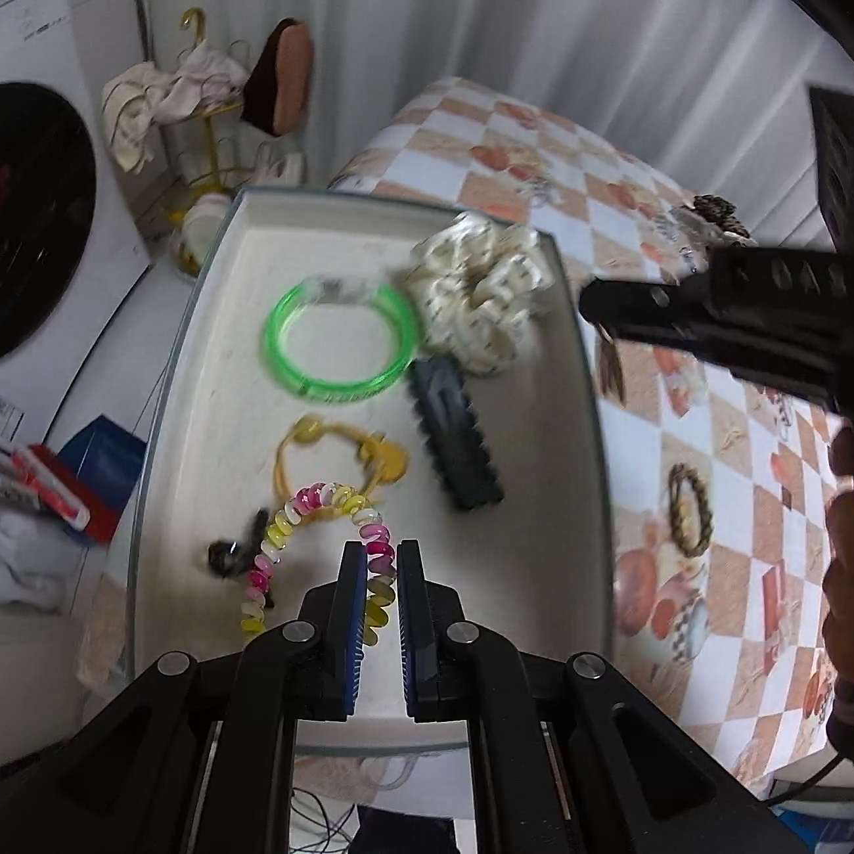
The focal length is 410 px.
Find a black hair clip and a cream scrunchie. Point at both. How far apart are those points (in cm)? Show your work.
Black hair clip: at (454, 437), depth: about 20.0 cm
Cream scrunchie: at (477, 290), depth: about 21.3 cm
Gap in the image plane: about 8.6 cm
Depth gap = 21.3 - 20.0 = 1.3 cm
Straight-line distance = sqrt(gap in the image plane^2 + depth gap^2) = sqrt(8.6^2 + 1.3^2) = 8.7 cm
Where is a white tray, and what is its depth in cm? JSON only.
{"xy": [583, 500], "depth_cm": 19.1}
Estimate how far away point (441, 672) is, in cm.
7.0
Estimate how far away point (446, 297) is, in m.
0.212
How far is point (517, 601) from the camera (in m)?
0.185
